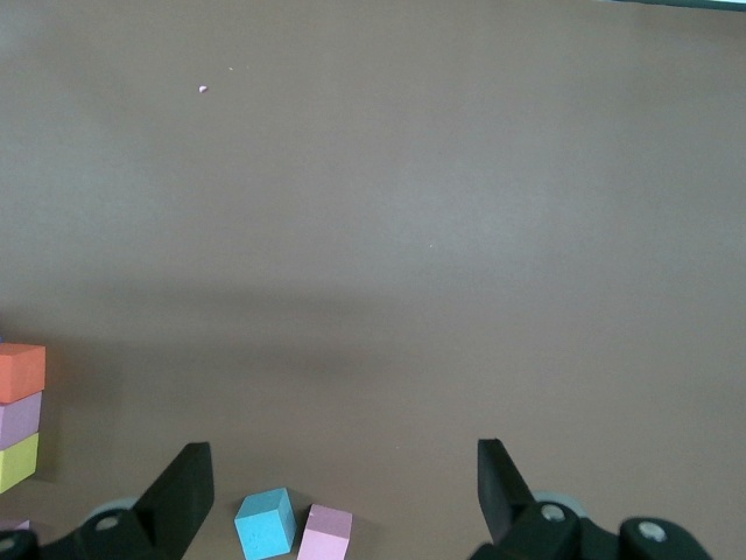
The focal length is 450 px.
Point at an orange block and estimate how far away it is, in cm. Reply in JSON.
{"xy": [21, 361], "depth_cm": 58.9}
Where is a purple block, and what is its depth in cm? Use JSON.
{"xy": [19, 417], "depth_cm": 59.8}
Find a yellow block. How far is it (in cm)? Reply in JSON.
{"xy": [19, 457], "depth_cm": 60.8}
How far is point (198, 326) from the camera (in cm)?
62.2
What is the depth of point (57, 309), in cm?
62.6
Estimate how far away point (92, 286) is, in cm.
62.2
